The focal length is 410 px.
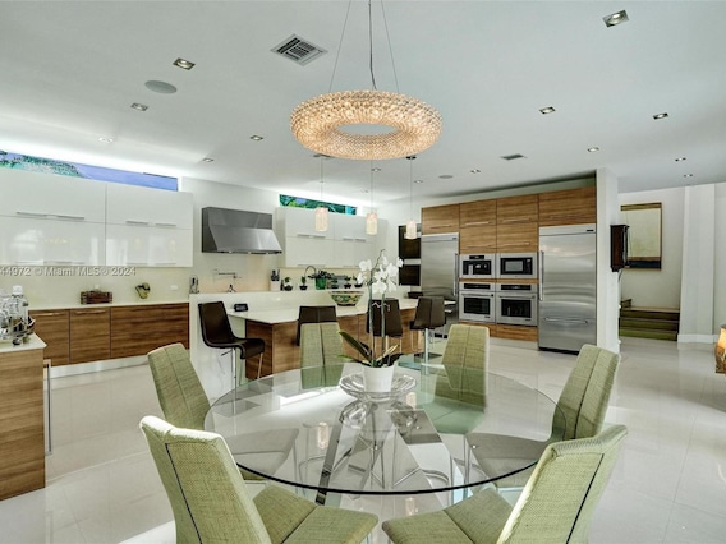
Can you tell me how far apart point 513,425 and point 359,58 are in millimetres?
2546

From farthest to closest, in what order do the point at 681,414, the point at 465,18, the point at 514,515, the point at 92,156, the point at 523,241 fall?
the point at 523,241
the point at 92,156
the point at 681,414
the point at 465,18
the point at 514,515

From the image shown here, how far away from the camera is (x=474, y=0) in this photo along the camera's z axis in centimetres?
224

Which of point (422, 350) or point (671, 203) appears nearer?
point (422, 350)

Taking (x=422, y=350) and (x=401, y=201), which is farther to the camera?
(x=401, y=201)

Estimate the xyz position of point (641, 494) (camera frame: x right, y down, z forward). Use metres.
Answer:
(1.67, 1.34, 2.37)

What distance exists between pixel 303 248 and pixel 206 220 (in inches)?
70.3

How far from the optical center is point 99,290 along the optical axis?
6.00 m

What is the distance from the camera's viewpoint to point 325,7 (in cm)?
232

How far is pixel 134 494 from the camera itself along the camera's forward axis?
2498 mm

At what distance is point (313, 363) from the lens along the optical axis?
3.18 meters

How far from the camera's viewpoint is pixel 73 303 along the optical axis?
229 inches

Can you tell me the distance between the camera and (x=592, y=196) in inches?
241

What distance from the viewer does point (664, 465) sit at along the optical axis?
8.90 ft

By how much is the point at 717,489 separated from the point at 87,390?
5785 mm

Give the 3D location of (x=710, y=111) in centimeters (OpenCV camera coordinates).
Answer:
(326, -151, 368)

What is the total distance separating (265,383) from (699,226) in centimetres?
890

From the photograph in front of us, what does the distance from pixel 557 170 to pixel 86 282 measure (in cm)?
703

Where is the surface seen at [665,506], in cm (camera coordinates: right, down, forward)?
(172, 134, 225)

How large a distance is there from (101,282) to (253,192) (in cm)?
286

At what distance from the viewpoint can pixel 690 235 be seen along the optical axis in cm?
772

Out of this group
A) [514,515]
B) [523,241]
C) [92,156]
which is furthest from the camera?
[523,241]

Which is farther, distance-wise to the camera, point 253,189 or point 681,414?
point 253,189
